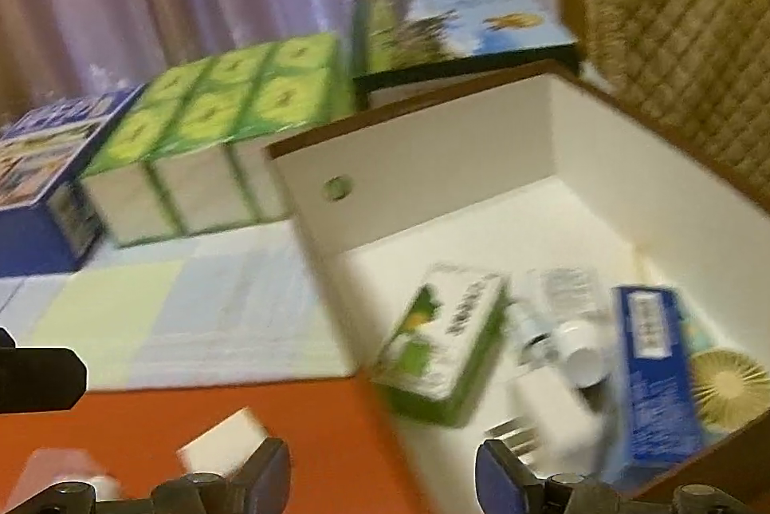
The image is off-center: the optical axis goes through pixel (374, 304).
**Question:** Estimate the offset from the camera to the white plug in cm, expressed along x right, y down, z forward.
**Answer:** (8.6, 5.6, 29.2)

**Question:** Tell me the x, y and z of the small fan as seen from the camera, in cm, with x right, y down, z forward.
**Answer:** (19.2, 4.4, 29.2)

